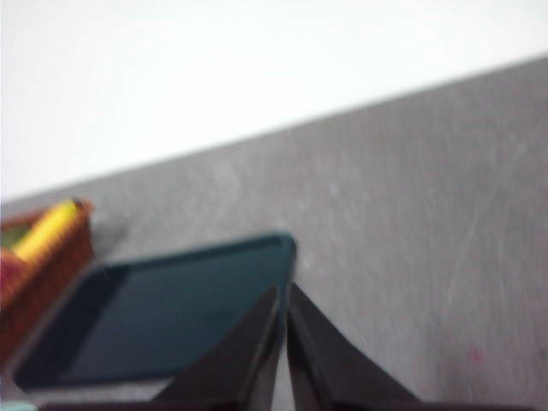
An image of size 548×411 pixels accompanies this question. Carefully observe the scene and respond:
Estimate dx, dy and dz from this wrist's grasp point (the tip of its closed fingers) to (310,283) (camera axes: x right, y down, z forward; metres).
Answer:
(0.026, 0.042, 0.225)

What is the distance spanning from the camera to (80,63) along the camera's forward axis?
0.699 meters

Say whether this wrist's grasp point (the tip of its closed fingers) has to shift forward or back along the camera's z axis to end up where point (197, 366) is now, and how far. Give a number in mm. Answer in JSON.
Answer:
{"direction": "back", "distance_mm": 46}

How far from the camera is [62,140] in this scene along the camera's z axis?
2.581 ft

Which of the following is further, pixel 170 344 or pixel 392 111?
pixel 392 111

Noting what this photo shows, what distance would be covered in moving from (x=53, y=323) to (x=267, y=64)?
19.52 inches

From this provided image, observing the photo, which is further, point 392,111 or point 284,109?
point 284,109

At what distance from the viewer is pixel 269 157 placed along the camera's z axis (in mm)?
629

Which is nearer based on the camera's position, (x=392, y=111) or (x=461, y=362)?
(x=461, y=362)

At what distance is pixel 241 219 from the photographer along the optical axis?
0.486m

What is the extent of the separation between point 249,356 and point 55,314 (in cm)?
44.4

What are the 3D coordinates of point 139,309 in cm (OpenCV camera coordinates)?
(-14.2, 10.6, 39.2)

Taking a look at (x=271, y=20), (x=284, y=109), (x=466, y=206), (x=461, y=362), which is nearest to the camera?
(x=461, y=362)

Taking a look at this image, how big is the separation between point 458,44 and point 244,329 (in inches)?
26.09

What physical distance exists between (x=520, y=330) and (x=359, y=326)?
0.105 m

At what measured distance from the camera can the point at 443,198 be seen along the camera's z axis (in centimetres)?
39.4

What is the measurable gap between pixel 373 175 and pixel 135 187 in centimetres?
44.3

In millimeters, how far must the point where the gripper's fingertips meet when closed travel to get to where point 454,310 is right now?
203

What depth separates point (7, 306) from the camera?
0.386 metres

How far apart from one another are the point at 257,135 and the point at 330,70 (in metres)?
0.180

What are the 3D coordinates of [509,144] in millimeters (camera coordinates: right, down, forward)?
(258, -68, 439)

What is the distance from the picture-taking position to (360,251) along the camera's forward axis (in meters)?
0.364

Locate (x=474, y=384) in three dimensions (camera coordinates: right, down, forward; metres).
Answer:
(0.115, 0.107, 0.230)

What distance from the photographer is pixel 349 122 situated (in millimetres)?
645

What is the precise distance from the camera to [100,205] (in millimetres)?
687

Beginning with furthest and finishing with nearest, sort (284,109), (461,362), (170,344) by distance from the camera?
(284,109)
(170,344)
(461,362)

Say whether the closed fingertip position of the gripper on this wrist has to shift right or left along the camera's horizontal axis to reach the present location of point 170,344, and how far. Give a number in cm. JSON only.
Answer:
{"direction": "left", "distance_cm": 9.6}
